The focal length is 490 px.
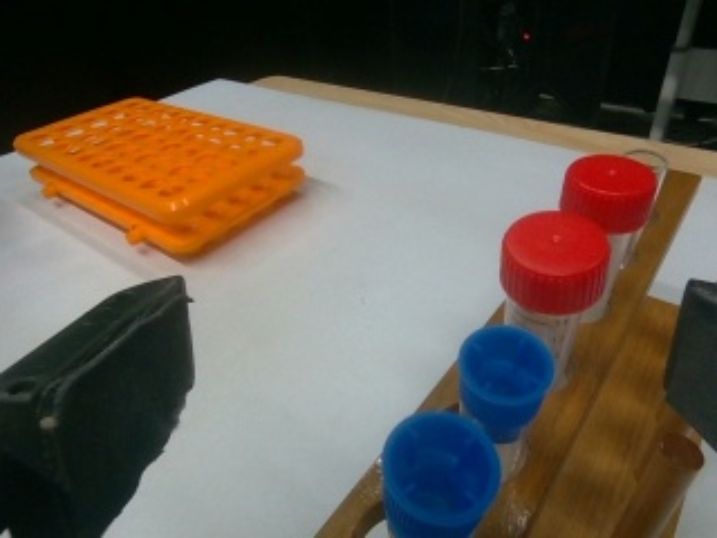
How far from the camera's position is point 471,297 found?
0.281 meters

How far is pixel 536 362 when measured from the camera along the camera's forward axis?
0.279ft

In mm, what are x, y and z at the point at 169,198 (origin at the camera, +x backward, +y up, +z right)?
(-312, 45, -119)

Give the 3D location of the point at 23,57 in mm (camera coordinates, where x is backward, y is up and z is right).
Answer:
(-910, 389, -612)

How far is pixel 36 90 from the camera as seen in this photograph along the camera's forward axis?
943mm

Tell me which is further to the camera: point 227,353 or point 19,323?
point 19,323

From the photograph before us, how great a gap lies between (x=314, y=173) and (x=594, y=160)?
329 mm

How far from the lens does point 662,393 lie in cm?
19.8

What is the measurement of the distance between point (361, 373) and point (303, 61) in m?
1.595

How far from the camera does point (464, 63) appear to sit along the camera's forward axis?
155.4 cm

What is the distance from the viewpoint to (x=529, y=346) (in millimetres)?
86

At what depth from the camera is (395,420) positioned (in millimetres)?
220

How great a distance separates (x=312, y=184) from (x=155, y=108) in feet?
0.609

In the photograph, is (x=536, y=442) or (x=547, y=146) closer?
(x=536, y=442)

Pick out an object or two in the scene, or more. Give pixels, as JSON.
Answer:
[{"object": "varnished wooden stand", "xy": [588, 413]}]

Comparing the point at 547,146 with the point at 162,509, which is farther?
the point at 547,146

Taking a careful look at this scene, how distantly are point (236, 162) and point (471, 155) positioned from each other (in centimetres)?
20.2

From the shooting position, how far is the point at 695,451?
4.60 inches
